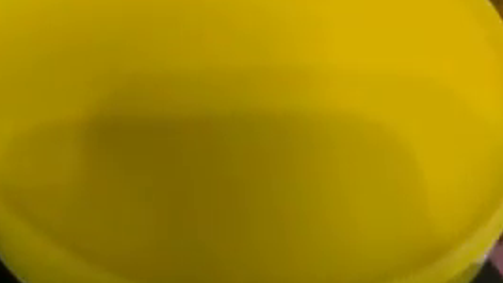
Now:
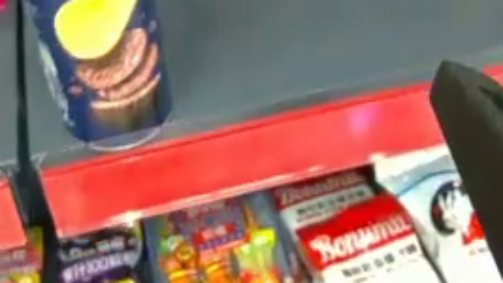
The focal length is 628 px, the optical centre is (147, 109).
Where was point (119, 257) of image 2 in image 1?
out of view
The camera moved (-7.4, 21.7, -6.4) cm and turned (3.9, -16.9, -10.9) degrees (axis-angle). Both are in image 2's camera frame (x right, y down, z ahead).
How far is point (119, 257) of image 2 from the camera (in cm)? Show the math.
In image 1: out of view, so can't triangulate
Depth ≈ 73.3 cm
